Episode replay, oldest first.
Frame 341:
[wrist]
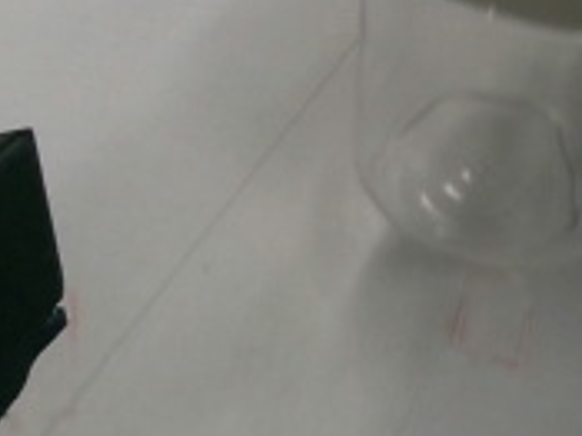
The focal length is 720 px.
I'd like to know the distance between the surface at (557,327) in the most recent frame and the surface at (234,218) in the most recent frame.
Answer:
4.7 inches
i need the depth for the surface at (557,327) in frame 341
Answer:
9.4 inches
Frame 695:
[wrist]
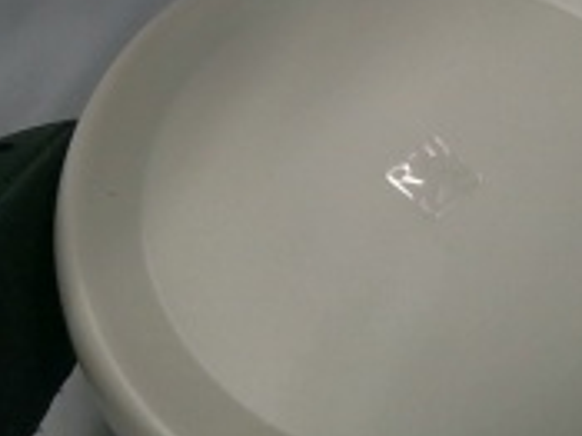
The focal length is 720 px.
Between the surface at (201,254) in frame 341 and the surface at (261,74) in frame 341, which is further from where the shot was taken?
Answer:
The surface at (261,74) in frame 341
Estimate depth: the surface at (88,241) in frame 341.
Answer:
10.3 inches
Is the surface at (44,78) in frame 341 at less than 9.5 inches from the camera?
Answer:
No
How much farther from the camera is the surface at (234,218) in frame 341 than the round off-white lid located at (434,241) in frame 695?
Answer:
7.5 inches
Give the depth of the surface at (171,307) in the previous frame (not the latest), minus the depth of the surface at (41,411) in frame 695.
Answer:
6.4 inches
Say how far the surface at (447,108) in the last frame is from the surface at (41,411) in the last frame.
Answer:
2.2 inches
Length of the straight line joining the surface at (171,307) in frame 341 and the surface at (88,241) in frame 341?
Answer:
1.6 inches
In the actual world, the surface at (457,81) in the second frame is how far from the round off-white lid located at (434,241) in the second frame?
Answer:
0.8 inches
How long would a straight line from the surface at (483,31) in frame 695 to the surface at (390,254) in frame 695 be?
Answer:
1.2 inches
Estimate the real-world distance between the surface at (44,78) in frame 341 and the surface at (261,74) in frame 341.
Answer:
3.4 inches
